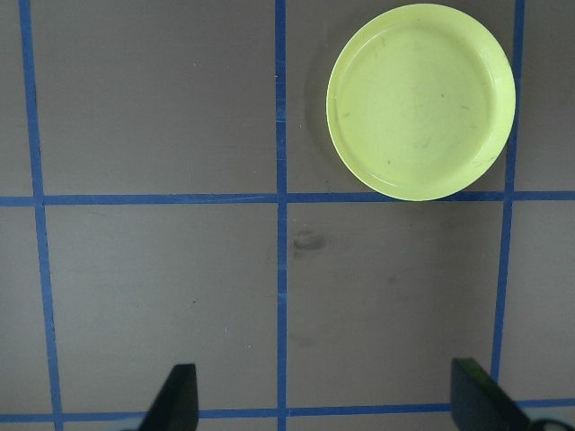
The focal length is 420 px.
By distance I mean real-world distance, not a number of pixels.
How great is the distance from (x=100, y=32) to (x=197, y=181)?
16.8 centimetres

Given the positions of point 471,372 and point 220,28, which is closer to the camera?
point 471,372

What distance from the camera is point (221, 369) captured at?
1.477 feet

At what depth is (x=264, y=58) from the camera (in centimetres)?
40.6

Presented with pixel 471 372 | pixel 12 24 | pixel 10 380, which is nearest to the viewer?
pixel 471 372

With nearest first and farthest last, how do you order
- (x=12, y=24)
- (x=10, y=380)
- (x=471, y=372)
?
(x=471, y=372) < (x=12, y=24) < (x=10, y=380)

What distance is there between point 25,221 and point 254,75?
0.897 feet

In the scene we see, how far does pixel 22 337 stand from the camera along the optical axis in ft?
1.431

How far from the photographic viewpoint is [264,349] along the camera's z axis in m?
0.449

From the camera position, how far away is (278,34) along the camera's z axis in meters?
0.403

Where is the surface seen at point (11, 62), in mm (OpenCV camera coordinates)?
(-269, -147, 397)

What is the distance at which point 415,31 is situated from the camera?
40.3 centimetres

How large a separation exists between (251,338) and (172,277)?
0.105 m

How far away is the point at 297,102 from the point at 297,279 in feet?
0.597

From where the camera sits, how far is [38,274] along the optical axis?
427 mm

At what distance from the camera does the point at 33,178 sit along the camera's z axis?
413 mm

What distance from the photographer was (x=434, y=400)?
0.465 meters

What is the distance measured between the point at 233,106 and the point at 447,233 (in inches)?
10.14

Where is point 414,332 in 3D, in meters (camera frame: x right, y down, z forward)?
(0.135, 0.129, 0.453)

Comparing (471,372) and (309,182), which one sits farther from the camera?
(309,182)

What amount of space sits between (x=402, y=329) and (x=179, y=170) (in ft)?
0.952

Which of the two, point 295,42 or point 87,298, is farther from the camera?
point 87,298

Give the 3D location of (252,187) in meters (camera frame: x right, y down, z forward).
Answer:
(-0.040, -0.028, 0.423)
